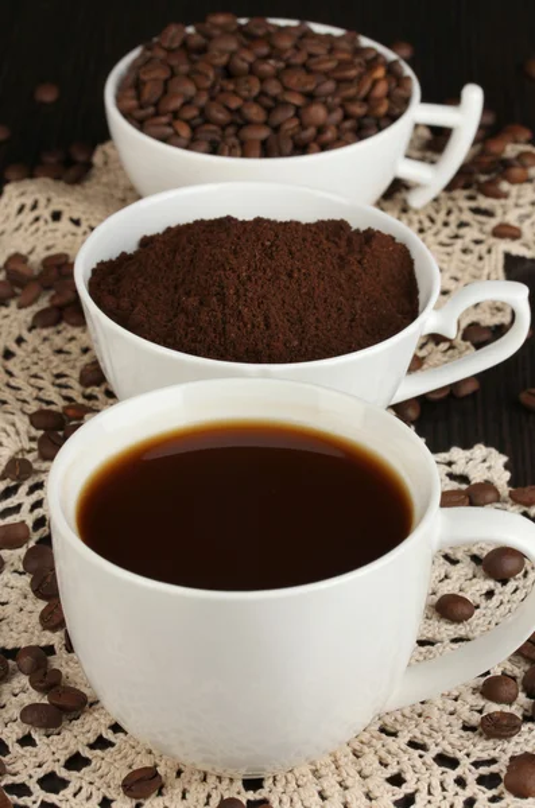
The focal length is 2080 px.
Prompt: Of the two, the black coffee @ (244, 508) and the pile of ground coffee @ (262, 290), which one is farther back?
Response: The pile of ground coffee lies farther out.

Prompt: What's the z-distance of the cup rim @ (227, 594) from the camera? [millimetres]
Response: Estimated at 427 millimetres.

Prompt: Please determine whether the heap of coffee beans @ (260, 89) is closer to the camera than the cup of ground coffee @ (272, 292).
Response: No

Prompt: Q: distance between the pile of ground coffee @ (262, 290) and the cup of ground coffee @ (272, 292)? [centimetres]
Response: 0.3 centimetres or so.

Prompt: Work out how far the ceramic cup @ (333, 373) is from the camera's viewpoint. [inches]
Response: Somewhere near 21.5 inches.

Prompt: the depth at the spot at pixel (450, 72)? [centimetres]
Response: The camera is 81.5 centimetres from the spot at pixel (450, 72).

